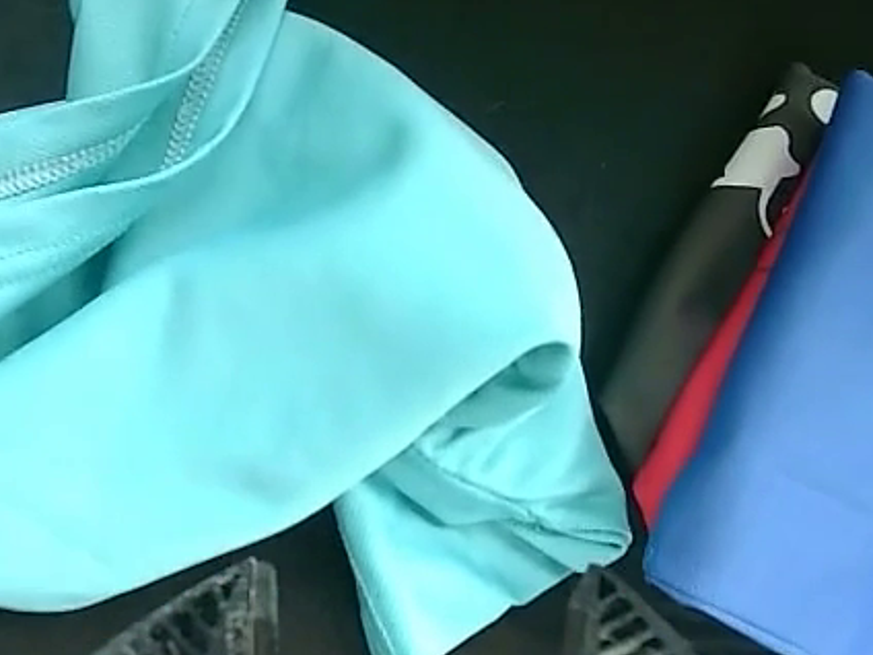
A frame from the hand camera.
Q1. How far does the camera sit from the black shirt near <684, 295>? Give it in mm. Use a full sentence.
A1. From the lens, the black shirt near <684, 295> is about 283 millimeters away.

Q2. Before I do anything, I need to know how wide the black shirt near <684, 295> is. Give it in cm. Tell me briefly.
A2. In reality, the black shirt near <684, 295> is 2.3 centimeters wide.

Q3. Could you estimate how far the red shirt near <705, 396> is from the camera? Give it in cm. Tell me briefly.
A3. The depth of the red shirt near <705, 396> is 26.6 centimeters.

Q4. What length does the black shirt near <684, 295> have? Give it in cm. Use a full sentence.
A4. From one end to the other, the black shirt near <684, 295> is roughly 12.9 centimeters.

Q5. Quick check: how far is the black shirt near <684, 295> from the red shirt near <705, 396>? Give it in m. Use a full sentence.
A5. The distance separating the black shirt near <684, 295> and the red shirt near <705, 396> is roughly 0.036 meters.

